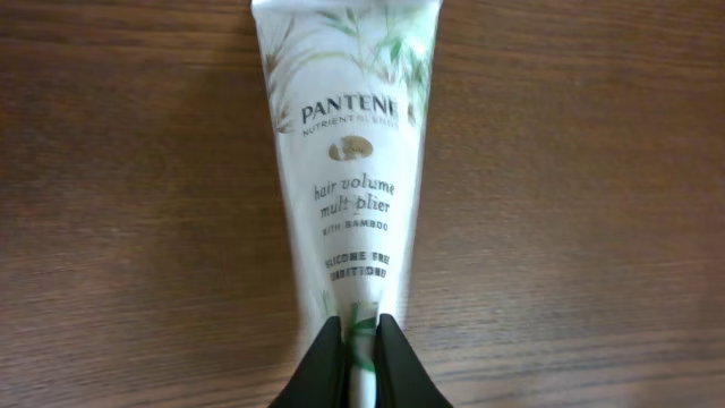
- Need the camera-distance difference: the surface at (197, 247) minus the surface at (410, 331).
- Looks like -2.3 centimeters.
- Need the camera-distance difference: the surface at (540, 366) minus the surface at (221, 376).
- Looks like 3.8 centimeters.
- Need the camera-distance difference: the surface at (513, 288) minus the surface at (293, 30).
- Looks like 4.5 centimeters.
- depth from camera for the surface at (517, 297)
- I'd say 18.9 centimeters.
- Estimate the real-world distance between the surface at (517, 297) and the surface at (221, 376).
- About 14.5 centimeters.
